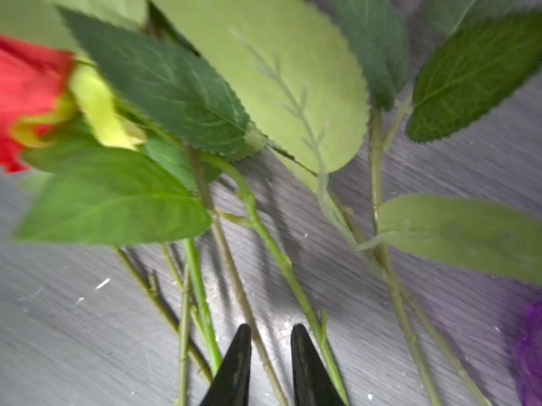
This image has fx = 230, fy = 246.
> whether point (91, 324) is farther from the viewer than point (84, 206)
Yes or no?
Yes.
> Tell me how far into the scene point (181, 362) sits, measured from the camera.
Roughly 125 millimetres.
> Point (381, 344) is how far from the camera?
Roughly 114 millimetres.
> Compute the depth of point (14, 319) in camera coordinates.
Roughly 136 millimetres.
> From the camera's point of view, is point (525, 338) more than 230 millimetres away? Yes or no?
No.
